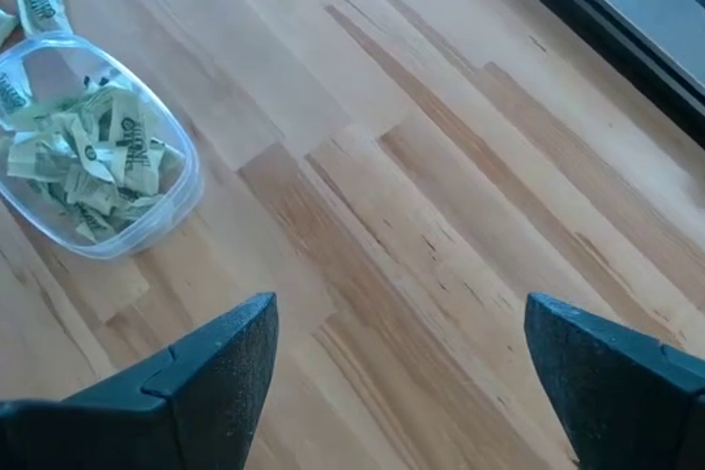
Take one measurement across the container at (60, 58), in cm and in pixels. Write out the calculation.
Physical span ~ 11.5 cm
Edge pixels: (15, 209), (142, 82)
Span in pixels = sqrt((142 - 15)**2 + (209 - 82)**2) = 180 px
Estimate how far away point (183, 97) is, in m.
0.307
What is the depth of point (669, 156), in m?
0.308
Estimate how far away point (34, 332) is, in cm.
26.2
